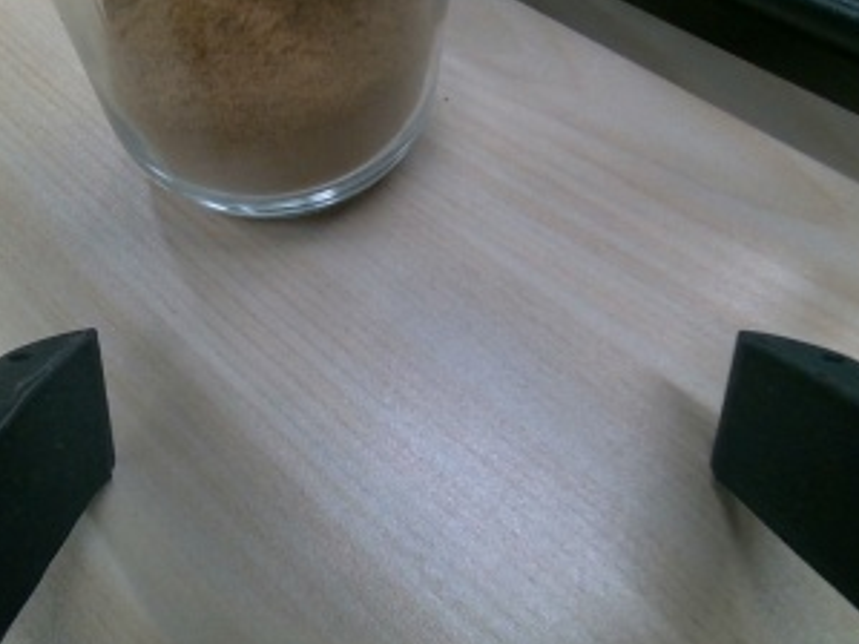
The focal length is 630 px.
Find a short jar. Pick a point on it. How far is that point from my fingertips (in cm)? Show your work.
Where the fingertips would meet: at (404, 361), depth ≈ 11.2 cm
Short jar: at (271, 67), depth ≈ 11.6 cm
Forward = object depth - fingertip depth = 11.6 - 11.2 = 0.4 cm
Right of the fingertips ≈ -2.4 cm
Down from the fingertips ≈ -5.5 cm
Straight-line distance = √(forward² + right² + down²) = √(0.4² + (-2.4)² + (-5.5)²) = 6.0 cm
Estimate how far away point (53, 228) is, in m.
0.159
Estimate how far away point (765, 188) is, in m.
0.164
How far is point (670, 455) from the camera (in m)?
0.134
